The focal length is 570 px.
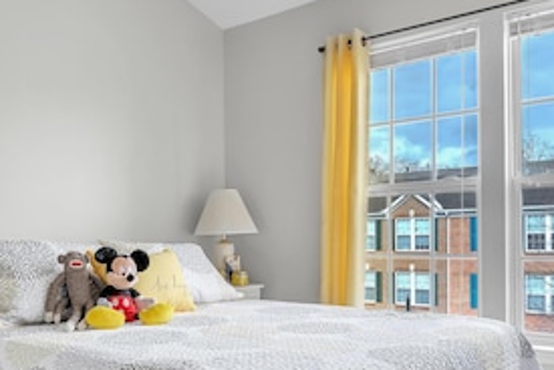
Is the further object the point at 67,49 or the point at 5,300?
the point at 67,49

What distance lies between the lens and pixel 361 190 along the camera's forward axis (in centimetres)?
334

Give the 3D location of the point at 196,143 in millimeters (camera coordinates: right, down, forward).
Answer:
(-550, -260, 3902)

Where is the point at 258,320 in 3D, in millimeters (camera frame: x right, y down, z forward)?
(-76, 555, 2261)

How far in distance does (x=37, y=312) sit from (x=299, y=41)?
2.41 meters

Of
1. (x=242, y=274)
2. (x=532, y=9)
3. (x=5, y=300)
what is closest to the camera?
(x=5, y=300)

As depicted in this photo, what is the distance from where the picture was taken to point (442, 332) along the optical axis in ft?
6.29

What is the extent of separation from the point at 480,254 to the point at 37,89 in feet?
8.12

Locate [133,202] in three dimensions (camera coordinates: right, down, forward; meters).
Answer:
(-0.87, 0.12, 3.44)

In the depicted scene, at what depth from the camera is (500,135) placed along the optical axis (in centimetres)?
306

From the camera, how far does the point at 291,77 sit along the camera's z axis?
12.5ft

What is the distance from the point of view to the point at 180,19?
390 centimetres

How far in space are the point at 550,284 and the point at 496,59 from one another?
3.87ft

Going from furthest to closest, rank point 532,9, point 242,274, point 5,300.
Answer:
point 242,274 > point 532,9 > point 5,300

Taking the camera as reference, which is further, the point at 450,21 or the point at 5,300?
the point at 450,21

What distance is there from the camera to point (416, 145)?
11.1 feet

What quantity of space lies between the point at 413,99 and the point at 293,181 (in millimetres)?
885

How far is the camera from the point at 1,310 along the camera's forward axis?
2.14 metres

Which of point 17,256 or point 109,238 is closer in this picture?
point 17,256

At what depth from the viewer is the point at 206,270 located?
305cm

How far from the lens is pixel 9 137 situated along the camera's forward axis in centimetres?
287

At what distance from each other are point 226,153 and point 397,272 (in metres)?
1.48

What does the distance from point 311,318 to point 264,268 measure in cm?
156
